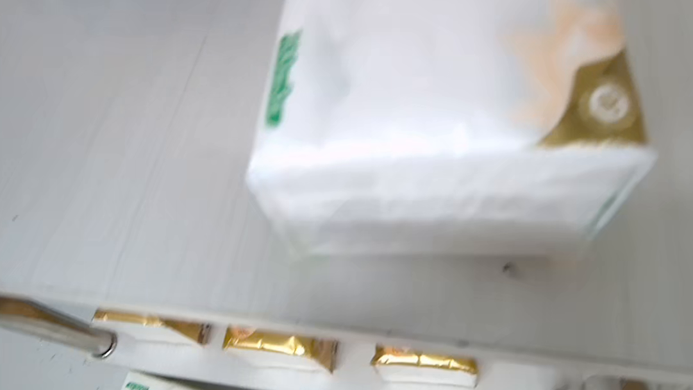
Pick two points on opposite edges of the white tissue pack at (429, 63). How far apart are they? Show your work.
Actual span ≈ 8.1 cm
Edge pixels: (273, 63), (627, 63)
Apparent span = 627 - 273 = 354 px
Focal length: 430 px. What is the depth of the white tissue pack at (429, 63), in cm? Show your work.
Distance from the camera = focal length * actual span / apparent span = 430 * 8.1 / 354 = 9.8 cm
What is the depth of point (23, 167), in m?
0.197
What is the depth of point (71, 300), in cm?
16.6
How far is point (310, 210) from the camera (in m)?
0.113
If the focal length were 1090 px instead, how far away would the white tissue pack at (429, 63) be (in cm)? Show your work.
Distance from the camera = focal length * actual span / apparent span = 1090 * 8.1 / 354 = 24.9 cm
